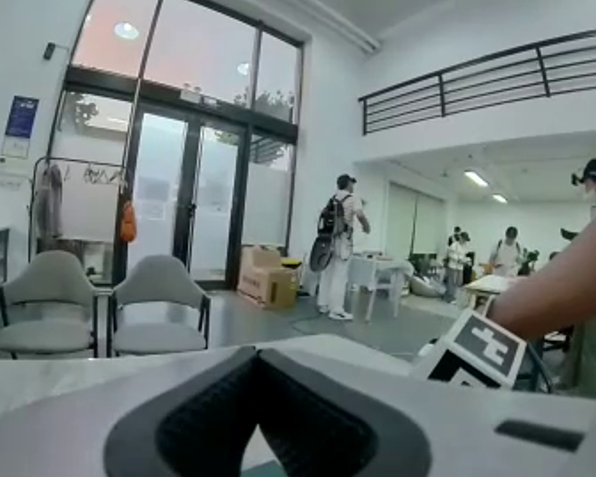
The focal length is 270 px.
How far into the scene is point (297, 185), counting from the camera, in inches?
Around 172.5 inches

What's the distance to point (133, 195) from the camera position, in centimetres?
Around 286.8 centimetres

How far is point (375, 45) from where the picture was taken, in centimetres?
Around 453.3 centimetres

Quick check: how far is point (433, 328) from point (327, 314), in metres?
Around 1.401 metres

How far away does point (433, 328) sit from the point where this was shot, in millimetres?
Around 3293 millimetres

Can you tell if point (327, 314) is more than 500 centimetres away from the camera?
No

